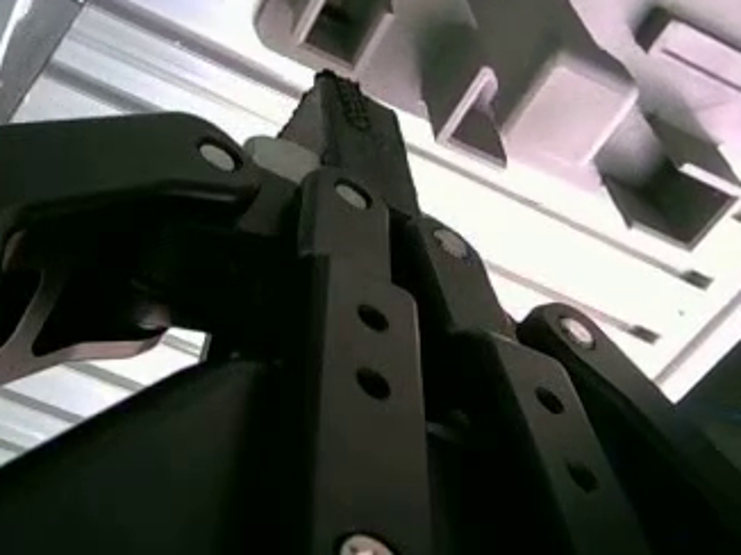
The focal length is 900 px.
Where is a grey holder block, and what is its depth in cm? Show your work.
Pixel: (692, 194)
Opposite edges: (640, 229), (708, 144)
Size in the image = sqrt((708 - 640)^2 + (229 - 144)^2) = 109 px
Real size ≈ 4.6 cm
Depth = focal length * real size / size in the image = 900 * 4.6 / 109 = 38.0 cm
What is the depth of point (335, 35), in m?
0.351
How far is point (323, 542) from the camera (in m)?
0.066
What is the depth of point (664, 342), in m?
0.461
